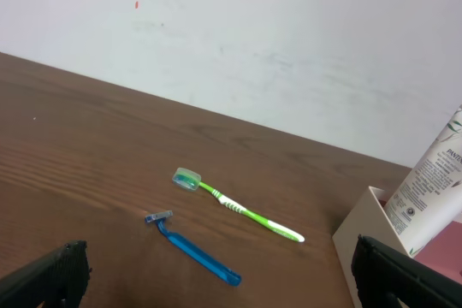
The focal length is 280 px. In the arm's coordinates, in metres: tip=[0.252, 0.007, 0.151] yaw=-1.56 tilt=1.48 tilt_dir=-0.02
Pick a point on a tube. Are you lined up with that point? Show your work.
Tube: pixel (441, 185)
Where the gripper would land if lowered straight down: below the picture
Offset right in the picture ≈ 0.208 m
Offset up in the picture ≈ 0.126 m
Picture right, in the arm's axes = (cos(yaw), sin(yaw)) = (cos(-1.56), sin(-1.56)) = (0.011, -1.000)
Picture up, in the arm's axes = (-sin(yaw), cos(yaw)) = (1.000, 0.011)
Move = offset right · picture right + offset up · picture up = 0.208 · (0.011, -1.000) + 0.126 · (1.000, 0.011) = (0.128, -0.207) m
New position = tip + move = (0.252, 0.007) + (0.128, -0.207) = (0.380, -0.200) m
Length of the move = √(0.128² + (-0.207)²) = 0.243 m
Lined up (within 0.02 m)? 0.243 ≥ 0.02, so no
